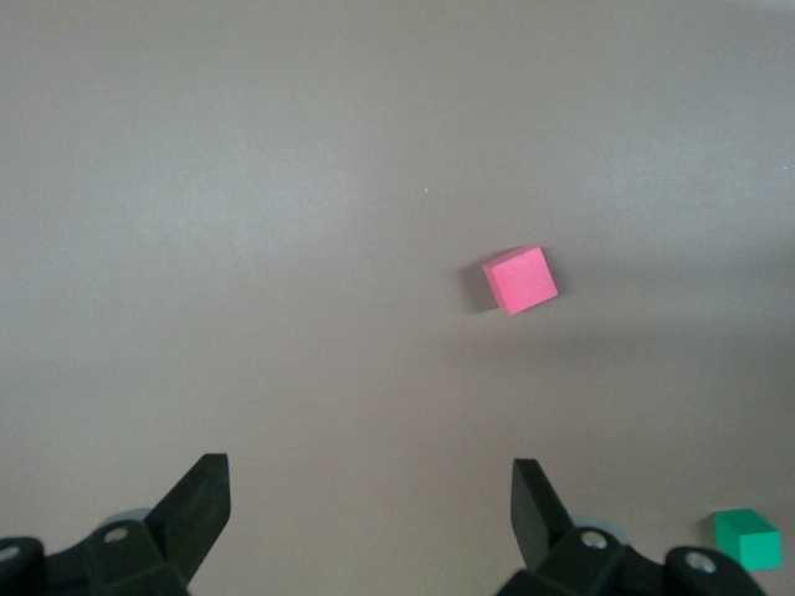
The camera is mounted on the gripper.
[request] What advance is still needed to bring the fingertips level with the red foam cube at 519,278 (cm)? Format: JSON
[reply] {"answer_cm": 38.2}
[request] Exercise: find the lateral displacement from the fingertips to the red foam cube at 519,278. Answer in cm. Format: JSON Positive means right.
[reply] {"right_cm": 14.2}
